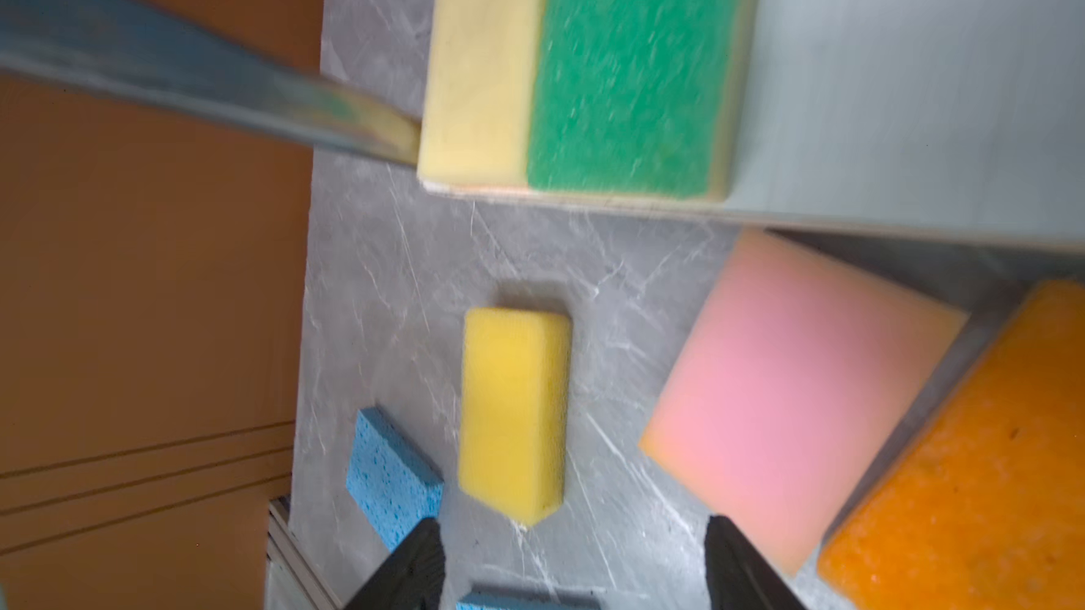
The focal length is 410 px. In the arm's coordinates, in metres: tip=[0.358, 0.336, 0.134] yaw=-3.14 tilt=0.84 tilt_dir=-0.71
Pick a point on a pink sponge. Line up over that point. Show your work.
Pink sponge: at (813, 351)
Going straight down, the gripper lands at: (712, 446)
Offset right in the image ≈ 0.036 m
Offset up in the image ≈ 0.037 m
Image right, in the arm's axes = (cos(yaw), sin(yaw)) = (cos(-3.14), sin(-3.14)) = (-1.000, -0.002)
Image up, in the arm's axes = (-sin(yaw), cos(yaw)) = (0.002, -1.000)
Move = offset right × image right + offset up × image up = 0.036 × (-1.000, -0.002) + 0.037 × (0.002, -1.000) = (-0.036, -0.037) m
New position = tip + move = (0.358, 0.336) + (-0.036, -0.037) = (0.322, 0.299) m
Distance to move = √((-0.036)² + (-0.037)²) = 0.052 m
Lined up before the move (within 0.02 m)? 0.052 ≥ 0.02, so no
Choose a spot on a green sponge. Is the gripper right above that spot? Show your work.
Green sponge: at (650, 12)
Going straight down, the gripper lands at: (712, 446)
Offset right in the image ≈ 0.006 m (as if seen from straight overhead; perspective puts the point's pixel left of the landing spot)
Offset up in the image ≈ 0.131 m
Image right, in the arm's axes = (cos(yaw), sin(yaw)) = (cos(-3.14), sin(-3.14)) = (-1.000, -0.002)
Image up, in the arm's axes = (-sin(yaw), cos(yaw)) = (0.002, -1.000)
Move = offset right × image right + offset up × image up = 0.006 × (-1.000, -0.002) + 0.131 × (0.002, -1.000) = (-0.006, -0.131) m
New position = tip + move = (0.358, 0.336) + (-0.006, -0.131) = (0.352, 0.205) m
Distance to move = √((-0.006)² + (-0.131)²) = 0.131 m
Lined up (within 0.02 m)? 0.131 ≥ 0.02, so no
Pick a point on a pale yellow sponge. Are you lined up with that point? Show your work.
Pale yellow sponge: at (515, 343)
Going straight down, the gripper lands at: (712, 446)
Offset right in the image ≈ -0.113 m
Offset up in the image ≈ 0.035 m
Image right, in the arm's axes = (cos(yaw), sin(yaw)) = (cos(-3.14), sin(-3.14)) = (-1.000, -0.002)
Image up, in the arm's axes = (-sin(yaw), cos(yaw)) = (0.002, -1.000)
Move = offset right × image right + offset up × image up = -0.113 × (-1.000, -0.002) + 0.035 × (0.002, -1.000) = (0.113, -0.035) m
New position = tip + move = (0.358, 0.336) + (0.113, -0.035) = (0.471, 0.301) m
Distance to move = √(0.113² + (-0.035)²) = 0.118 m
Lined up (within 0.02 m)? 0.118 ≥ 0.02, so no
